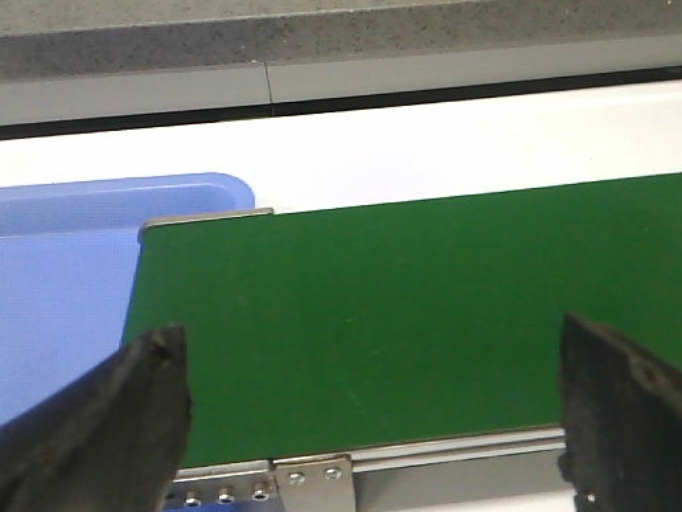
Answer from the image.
How far away does the spot at pixel column 177, row 262 sit from the point where this was shot in cm? Answer in a sentence.
Answer:
The scene depth at the spot at pixel column 177, row 262 is 36.5 centimeters.
How far away does the spot at pixel column 323, row 372 sit from the point where this was shot in cm? Answer in a sentence.
Answer:
The scene depth at the spot at pixel column 323, row 372 is 31.4 centimeters.
How far away does the spot at pixel column 571, row 73 sit from the point where this was shot in cm? Answer in a sentence.
Answer:
The scene depth at the spot at pixel column 571, row 73 is 55.7 centimeters.
How far away does the spot at pixel column 220, row 103 sit from the point where this was shot in cm? Answer in a sentence.
Answer:
The scene depth at the spot at pixel column 220, row 103 is 55.5 centimeters.
How far away does the spot at pixel column 337, row 324 sit from the point where this was shot in cm? Answer in a sentence.
Answer:
The scene depth at the spot at pixel column 337, row 324 is 33.1 centimeters.
How far away does the spot at pixel column 494, row 122 sit from the point where this was shot in cm? Answer in a sentence.
Answer:
The scene depth at the spot at pixel column 494, row 122 is 53.1 centimeters.
Where along the depth axis is the spot at pixel column 617, row 270, counting from the camera in cm? Answer in a sentence.
Answer:
The camera's distance to the spot at pixel column 617, row 270 comes out to 34.1 centimeters.
